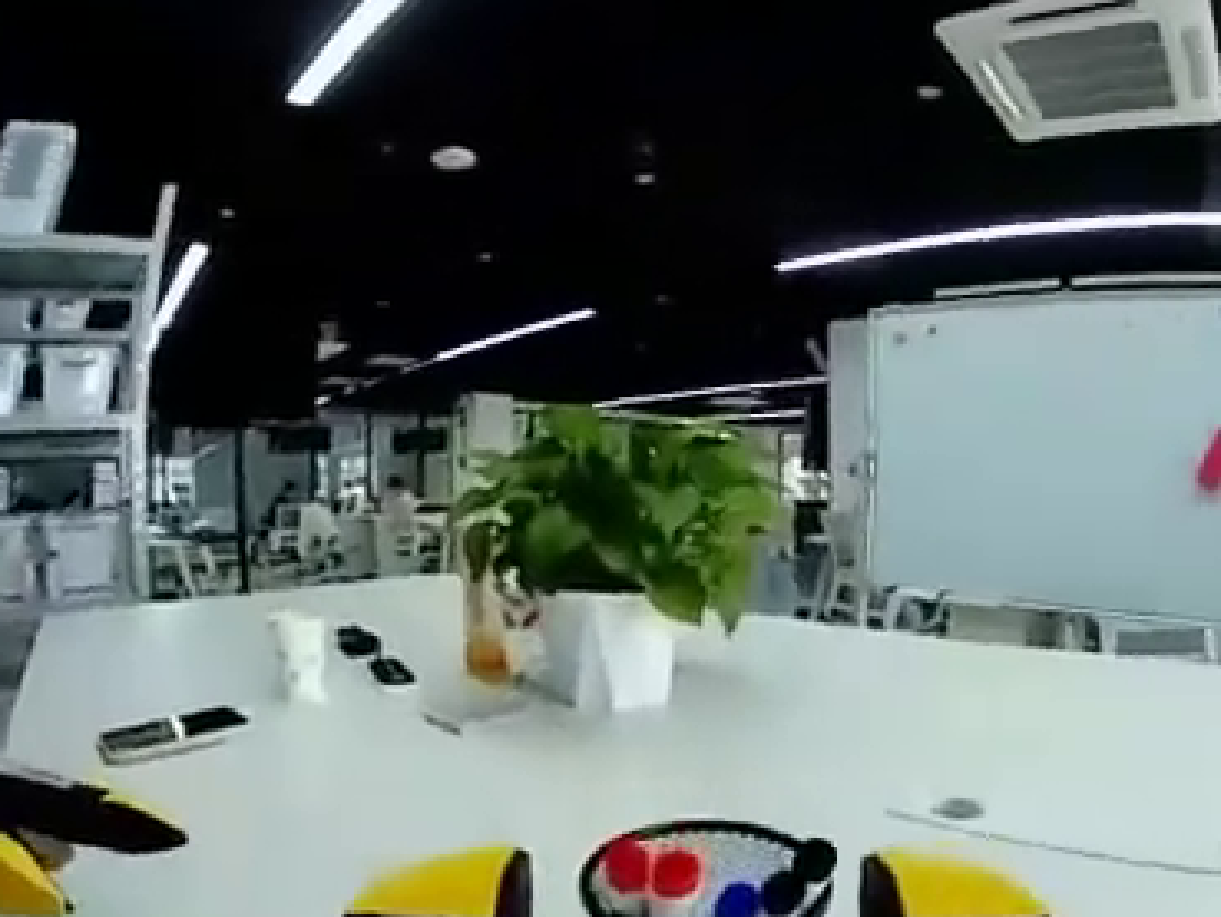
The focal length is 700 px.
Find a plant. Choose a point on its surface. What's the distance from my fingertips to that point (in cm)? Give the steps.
Where the fingertips would meet: at (725, 830), depth ≈ 12.8 cm
Plant: at (607, 504), depth ≈ 67.3 cm
Ahead = object depth - fingertip depth = 67.3 - 12.8 = 54.5 cm
Right of the fingertips ≈ -7.0 cm
Down from the fingertips ≈ -9.5 cm
Total distance = √(ahead² + right² + down²) = √(54.5² + (-7.0)² + (-9.5)²) = 55.8 cm
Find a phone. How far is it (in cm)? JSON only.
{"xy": [190, 729], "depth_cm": 55.7}
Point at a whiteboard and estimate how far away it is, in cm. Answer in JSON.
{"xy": [1040, 428], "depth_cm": 115.4}
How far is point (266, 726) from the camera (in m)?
0.624
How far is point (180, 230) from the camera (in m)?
3.170
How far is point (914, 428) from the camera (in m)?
1.332
